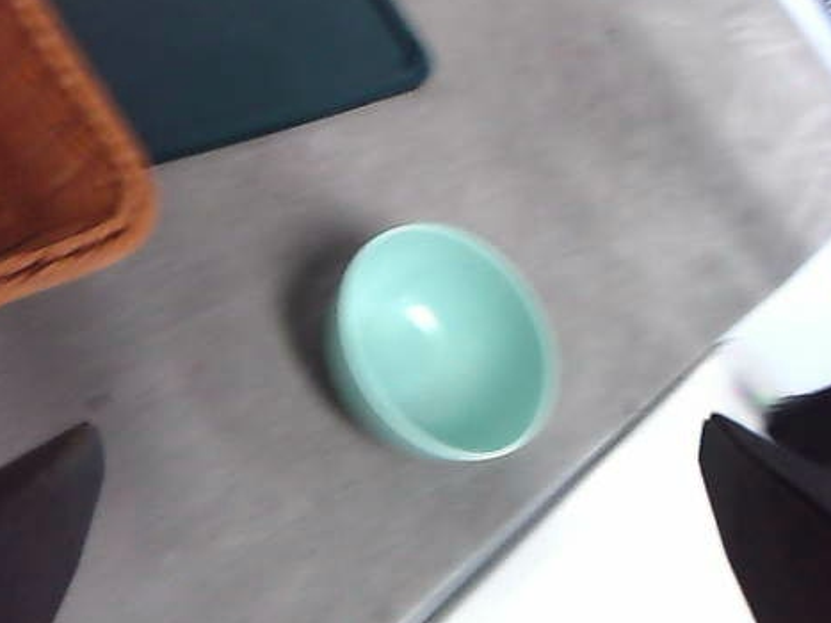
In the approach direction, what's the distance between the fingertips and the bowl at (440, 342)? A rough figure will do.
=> 0.29 m
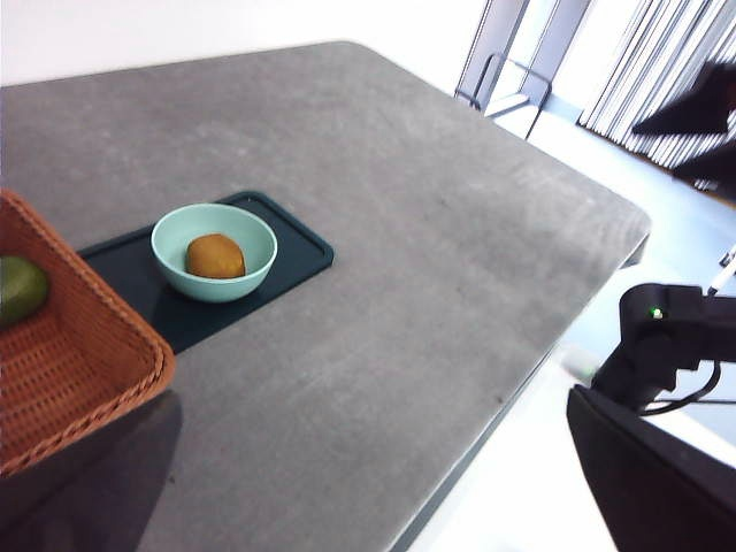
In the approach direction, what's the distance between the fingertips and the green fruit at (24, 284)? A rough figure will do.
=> 0.30 m
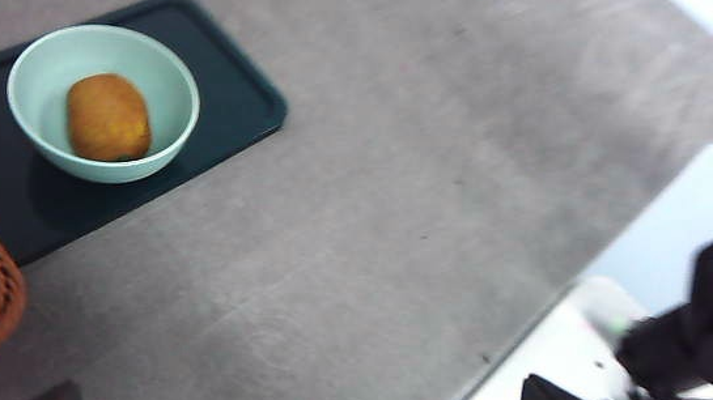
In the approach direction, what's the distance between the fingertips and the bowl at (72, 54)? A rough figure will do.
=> 0.35 m
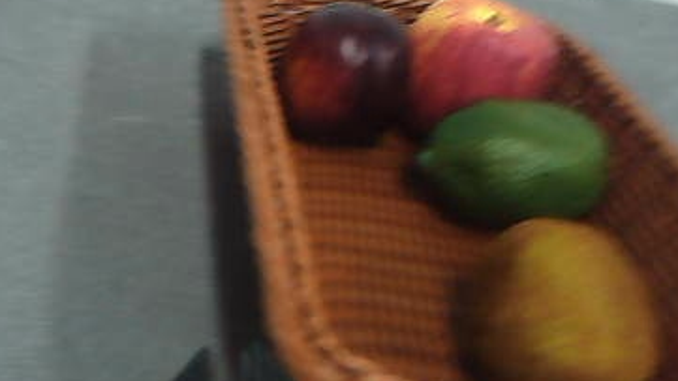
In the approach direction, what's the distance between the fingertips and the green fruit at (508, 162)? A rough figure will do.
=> 0.22 m
